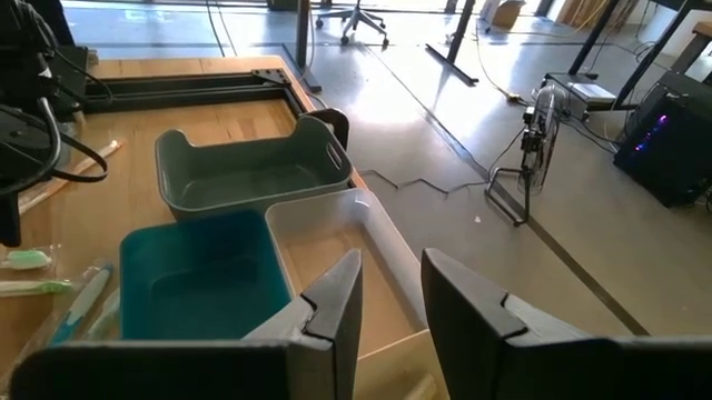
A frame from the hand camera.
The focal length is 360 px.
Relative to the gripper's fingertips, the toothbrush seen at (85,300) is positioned 10.5 inches to the left, 5.8 inches down and 7.0 inches forward.
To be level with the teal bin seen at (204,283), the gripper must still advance 8.7 inches.
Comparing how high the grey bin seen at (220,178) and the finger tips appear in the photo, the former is higher.
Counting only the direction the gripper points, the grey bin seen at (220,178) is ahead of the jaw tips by 14.2 inches.
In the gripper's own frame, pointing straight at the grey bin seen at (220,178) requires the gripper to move down.
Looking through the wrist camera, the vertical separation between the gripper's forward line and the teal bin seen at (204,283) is 6.2 inches down.
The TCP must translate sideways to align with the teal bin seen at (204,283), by 6.9 inches to the left.
